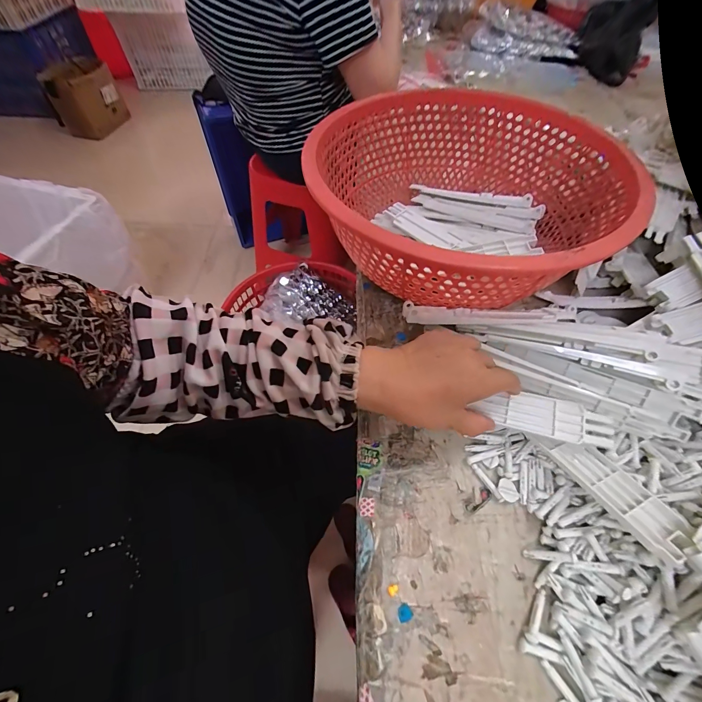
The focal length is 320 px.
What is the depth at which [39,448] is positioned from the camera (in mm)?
191

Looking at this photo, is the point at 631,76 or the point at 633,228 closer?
the point at 633,228

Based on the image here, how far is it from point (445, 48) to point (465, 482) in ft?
5.450

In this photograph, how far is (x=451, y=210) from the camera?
0.521 m

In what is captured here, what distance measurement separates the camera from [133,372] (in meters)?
0.242

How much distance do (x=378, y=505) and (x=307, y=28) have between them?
0.940 meters

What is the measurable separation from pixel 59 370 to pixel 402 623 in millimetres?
294

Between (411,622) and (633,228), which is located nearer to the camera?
(411,622)

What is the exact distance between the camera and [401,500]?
300mm

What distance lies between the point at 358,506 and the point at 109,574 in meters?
0.192

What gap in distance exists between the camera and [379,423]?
347 mm

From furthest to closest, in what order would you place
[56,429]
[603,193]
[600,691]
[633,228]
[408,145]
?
[408,145], [603,193], [633,228], [600,691], [56,429]

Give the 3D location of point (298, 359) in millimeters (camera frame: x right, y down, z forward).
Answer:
(-44, 7, 267)

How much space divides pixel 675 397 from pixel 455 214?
0.366m

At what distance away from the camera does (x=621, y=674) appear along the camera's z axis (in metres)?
0.226

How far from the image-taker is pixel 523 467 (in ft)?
1.018

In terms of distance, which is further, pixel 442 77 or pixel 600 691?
pixel 442 77

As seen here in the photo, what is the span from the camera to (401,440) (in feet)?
1.098

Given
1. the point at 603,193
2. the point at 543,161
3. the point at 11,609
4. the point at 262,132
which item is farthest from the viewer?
the point at 262,132

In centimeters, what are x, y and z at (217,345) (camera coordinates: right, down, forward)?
(-10.8, -0.4, 26.2)

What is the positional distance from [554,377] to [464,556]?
18.5cm

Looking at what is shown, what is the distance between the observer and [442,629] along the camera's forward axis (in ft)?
0.823

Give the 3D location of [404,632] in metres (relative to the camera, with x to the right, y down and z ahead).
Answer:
(0.042, 0.217, 0.249)
